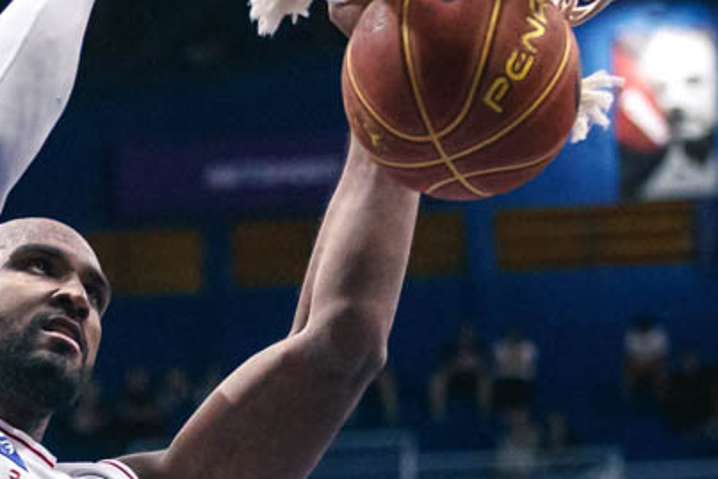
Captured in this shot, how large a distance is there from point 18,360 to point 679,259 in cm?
1848

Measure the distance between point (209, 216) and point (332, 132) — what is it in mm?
1445

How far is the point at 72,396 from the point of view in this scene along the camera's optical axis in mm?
3259

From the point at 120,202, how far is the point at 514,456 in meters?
5.32

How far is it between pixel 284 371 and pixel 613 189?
1645 centimetres

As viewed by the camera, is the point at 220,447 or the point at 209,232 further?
the point at 209,232

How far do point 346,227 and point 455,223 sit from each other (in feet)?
59.6

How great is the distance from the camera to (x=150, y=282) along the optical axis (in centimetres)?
2226

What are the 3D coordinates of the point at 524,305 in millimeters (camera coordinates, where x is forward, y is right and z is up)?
(21470, 1592, -637)

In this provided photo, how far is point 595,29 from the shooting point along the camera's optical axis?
1917 cm

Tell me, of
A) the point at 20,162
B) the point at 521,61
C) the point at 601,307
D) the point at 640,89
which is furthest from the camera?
the point at 601,307

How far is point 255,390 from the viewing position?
3.56 meters

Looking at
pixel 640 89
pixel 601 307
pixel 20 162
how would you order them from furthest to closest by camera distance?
1. pixel 601 307
2. pixel 640 89
3. pixel 20 162

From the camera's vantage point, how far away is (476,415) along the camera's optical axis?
19.9 meters

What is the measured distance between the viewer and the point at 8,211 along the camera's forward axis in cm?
2007

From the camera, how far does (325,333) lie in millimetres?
3575

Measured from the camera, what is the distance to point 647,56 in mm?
18144

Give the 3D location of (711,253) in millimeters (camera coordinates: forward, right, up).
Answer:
(18335, 2879, -120)

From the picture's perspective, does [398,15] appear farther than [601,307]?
No

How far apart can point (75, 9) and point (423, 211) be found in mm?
18589

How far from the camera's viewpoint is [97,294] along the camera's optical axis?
11.0ft

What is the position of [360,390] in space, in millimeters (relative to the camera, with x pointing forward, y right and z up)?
(3677, 3, -251)

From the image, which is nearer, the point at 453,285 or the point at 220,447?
the point at 220,447
